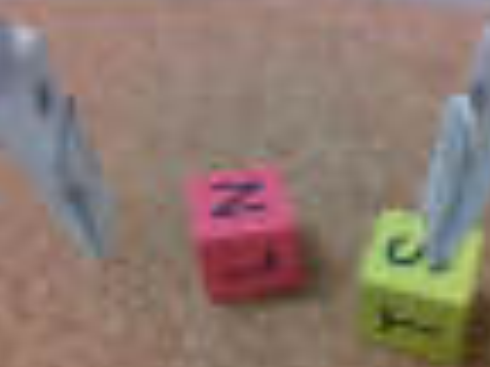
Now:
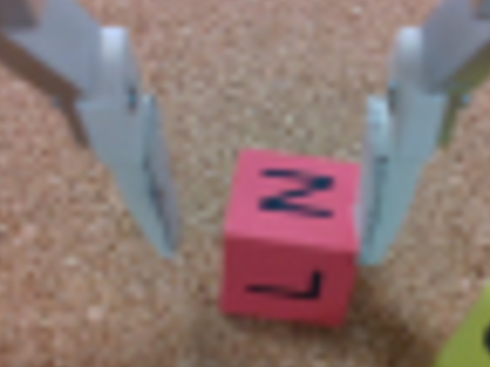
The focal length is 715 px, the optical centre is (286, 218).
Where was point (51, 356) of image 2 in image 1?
[92, 366]
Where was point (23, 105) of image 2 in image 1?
out of view
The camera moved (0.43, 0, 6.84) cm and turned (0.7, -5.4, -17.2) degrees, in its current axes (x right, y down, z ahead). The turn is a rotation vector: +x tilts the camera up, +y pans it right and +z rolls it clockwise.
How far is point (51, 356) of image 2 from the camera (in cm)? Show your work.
Match in image 1: (92, 366)
Lens distortion: small
With the camera's turn undone = (92, 366) rotated by (-0.7, 5.4, 17.2) degrees = (126, 319)
Disparity in x = 126 - 51 = 75 px
Pixels from centre = 126 - 286 = -160 px
Depth = (focal length × move right - pixels from centre × move ahead) / disparity = (715 × 0.43 - (-160) × 6.84) / 75 = (307.45 - (-1094.4)) / 75 = 1401.85 / 75 = 18.7 cm
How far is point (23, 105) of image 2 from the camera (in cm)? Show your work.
Match in image 1: out of view, so can't triangulate
Estimated depth ≈ 25.4 cm
